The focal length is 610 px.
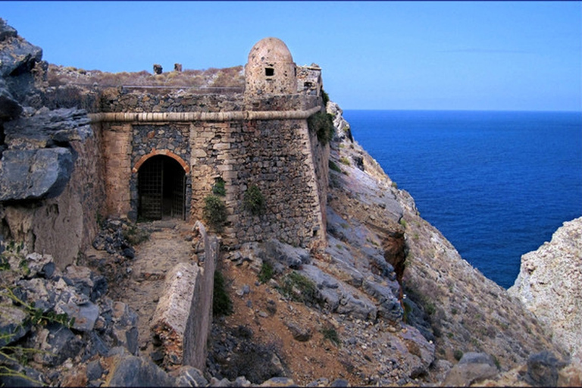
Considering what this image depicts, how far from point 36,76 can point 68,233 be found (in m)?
2.96

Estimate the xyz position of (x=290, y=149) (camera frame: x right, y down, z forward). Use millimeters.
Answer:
(-11, -1248, 17172)

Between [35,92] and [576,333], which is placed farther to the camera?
[576,333]

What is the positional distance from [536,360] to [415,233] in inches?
973

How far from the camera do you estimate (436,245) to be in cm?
3284

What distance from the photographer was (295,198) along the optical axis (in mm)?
17328

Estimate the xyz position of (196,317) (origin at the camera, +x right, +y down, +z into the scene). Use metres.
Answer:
(-1.71, 2.24, 11.04)

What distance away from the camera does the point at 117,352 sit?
7965mm

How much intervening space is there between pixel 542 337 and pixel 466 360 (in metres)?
23.0

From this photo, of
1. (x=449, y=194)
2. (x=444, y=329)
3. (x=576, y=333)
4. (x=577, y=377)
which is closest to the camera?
(x=577, y=377)

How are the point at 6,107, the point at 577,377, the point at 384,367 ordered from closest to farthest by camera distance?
1. the point at 577,377
2. the point at 6,107
3. the point at 384,367

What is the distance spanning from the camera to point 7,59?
33.8ft

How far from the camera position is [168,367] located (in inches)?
366

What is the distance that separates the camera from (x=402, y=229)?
22719 millimetres

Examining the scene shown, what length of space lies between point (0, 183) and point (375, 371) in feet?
31.2

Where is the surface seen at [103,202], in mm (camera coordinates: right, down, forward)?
(-4614, 214, 15000)

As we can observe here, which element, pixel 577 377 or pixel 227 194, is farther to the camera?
pixel 227 194

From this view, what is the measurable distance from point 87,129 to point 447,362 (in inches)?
475

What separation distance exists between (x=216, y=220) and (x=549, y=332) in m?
21.4

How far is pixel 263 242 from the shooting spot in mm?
16625

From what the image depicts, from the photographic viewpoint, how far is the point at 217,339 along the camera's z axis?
1323cm

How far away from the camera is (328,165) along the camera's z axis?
81.1 feet

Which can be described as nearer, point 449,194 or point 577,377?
point 577,377
